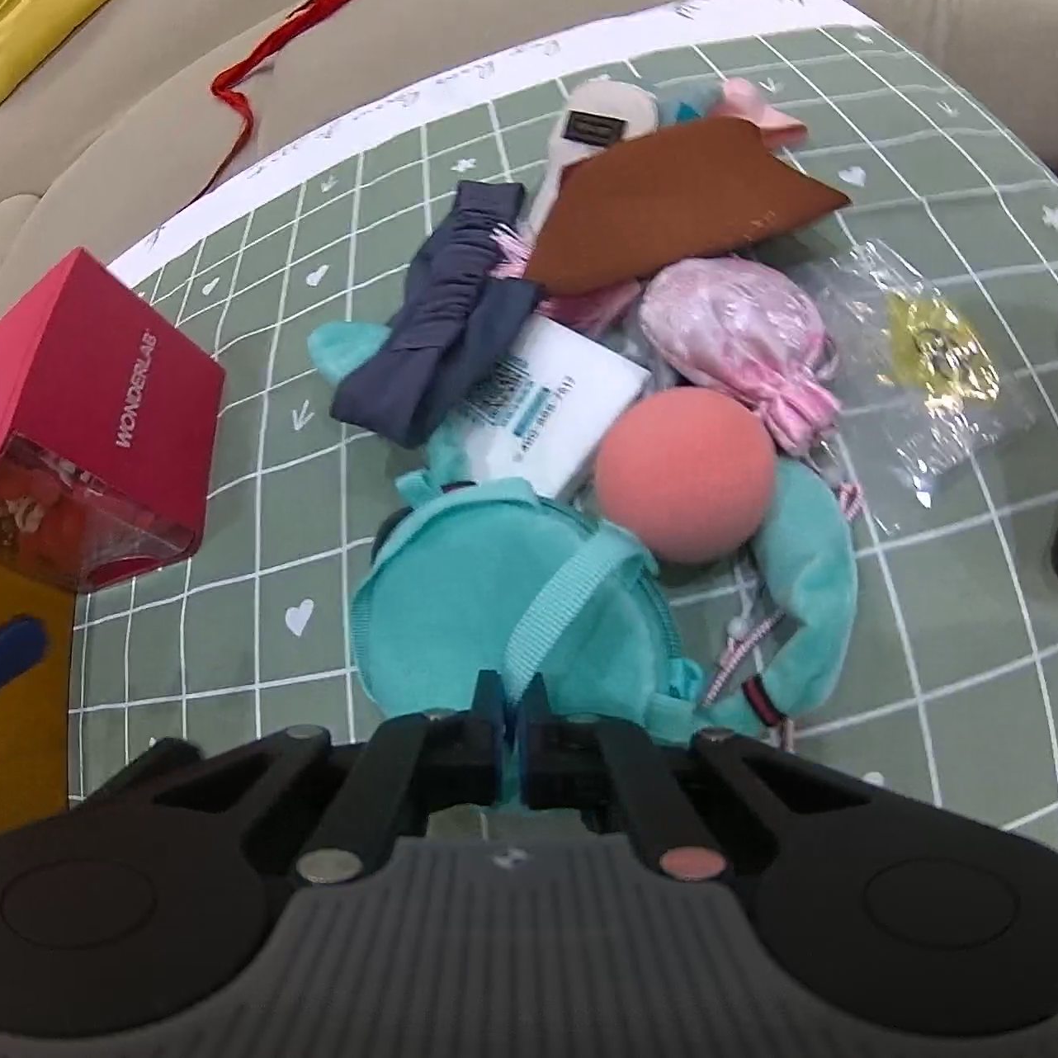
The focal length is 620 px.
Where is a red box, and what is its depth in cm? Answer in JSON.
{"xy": [70, 467], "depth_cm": 20.3}
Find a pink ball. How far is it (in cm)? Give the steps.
Position in the image: (685, 467)
Endpoints: (620, 419), (759, 526)
Size in the image = sqrt((759 - 620)**2 + (526 - 419)**2) = 175 px
Physical size ~ 4.8 cm
Distance = focal length * physical size / size in the image = 620 * 4.8 / 175 = 17.0 cm
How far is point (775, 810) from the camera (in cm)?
6.4
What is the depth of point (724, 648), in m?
0.18
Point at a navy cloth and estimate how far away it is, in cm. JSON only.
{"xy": [460, 318], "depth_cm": 20.7}
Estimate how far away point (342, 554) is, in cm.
24.2
